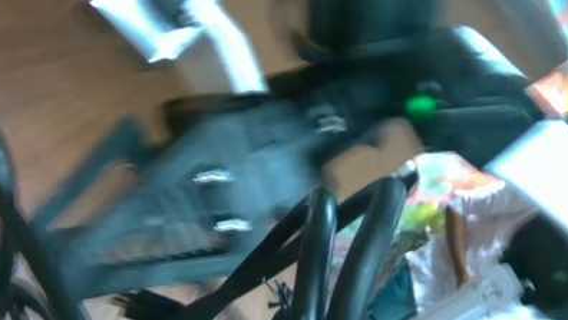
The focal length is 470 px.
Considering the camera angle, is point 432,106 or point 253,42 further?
point 253,42

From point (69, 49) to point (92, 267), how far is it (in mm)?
582

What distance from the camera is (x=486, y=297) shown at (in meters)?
0.43

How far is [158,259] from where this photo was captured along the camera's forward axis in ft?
0.57

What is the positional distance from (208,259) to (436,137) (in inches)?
5.90

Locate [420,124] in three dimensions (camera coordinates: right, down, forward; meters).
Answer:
(0.078, -0.020, 0.259)

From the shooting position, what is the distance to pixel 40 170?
50.6 centimetres

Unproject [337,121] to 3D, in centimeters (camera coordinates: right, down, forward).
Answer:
(2.8, -2.0, 23.9)

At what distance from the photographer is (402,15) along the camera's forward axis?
23.0 centimetres

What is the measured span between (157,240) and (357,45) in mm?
136

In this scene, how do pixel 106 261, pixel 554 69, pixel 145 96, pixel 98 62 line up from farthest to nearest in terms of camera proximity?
pixel 554 69
pixel 145 96
pixel 98 62
pixel 106 261

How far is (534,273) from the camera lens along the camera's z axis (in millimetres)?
407

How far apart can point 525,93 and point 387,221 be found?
0.22 meters

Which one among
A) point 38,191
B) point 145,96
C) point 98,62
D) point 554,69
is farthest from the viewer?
point 554,69

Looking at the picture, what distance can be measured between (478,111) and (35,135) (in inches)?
18.34

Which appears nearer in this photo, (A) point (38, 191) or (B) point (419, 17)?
(B) point (419, 17)

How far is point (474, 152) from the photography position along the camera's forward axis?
27.2 centimetres

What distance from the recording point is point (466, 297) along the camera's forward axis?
1.453 feet

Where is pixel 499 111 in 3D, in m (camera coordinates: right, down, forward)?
(0.123, -0.028, 0.256)

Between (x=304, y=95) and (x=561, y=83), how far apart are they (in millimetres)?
2414

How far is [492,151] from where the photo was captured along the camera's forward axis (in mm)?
276

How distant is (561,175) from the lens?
30.8cm

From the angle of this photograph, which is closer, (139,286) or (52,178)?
(139,286)
